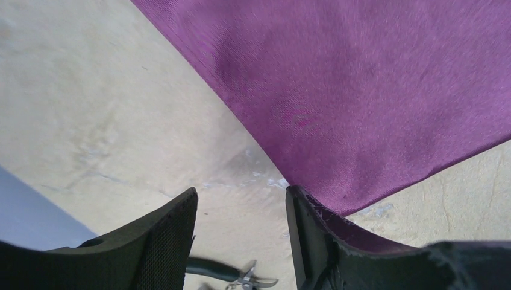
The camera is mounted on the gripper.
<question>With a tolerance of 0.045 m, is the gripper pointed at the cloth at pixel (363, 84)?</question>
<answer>nope</answer>
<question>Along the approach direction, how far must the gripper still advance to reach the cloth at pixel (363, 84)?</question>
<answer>1.4 in</answer>
